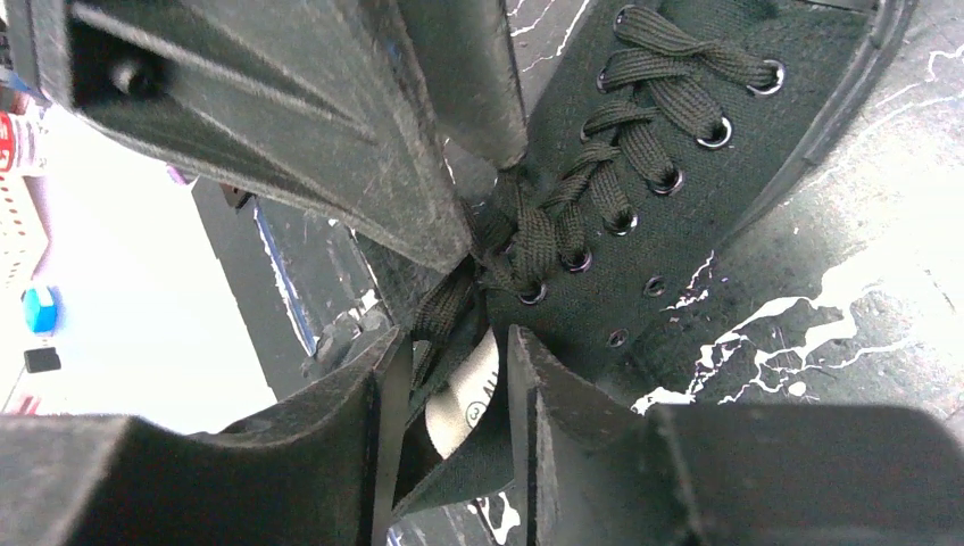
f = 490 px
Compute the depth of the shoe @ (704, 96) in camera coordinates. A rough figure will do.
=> about 126 millimeters
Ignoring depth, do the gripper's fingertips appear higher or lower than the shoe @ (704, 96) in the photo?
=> lower
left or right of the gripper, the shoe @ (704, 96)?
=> right
